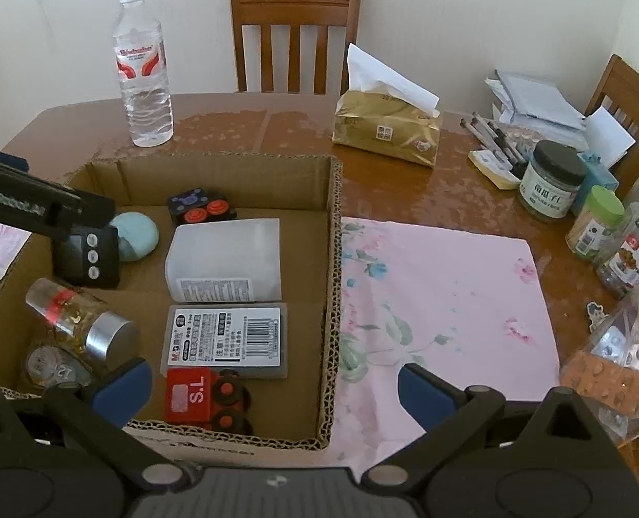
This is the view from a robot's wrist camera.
For this image, determine the depth of point (585,298). 332mm
Find the depth of point (361,218). 384mm
What is the distance between the camera and point (233,214)? 331mm
